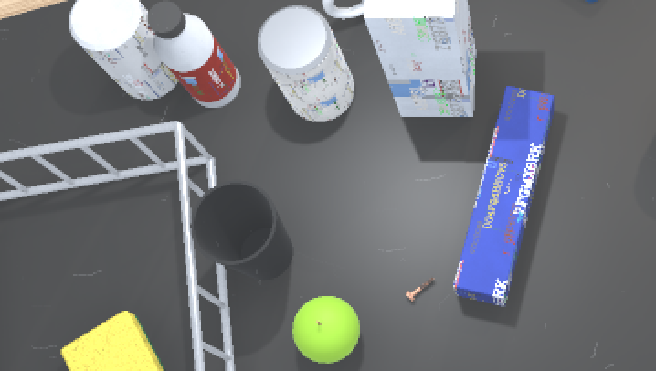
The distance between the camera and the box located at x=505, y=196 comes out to 37.9 inches.
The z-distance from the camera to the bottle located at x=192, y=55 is 38.9 inches.
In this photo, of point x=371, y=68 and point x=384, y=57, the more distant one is point x=371, y=68.
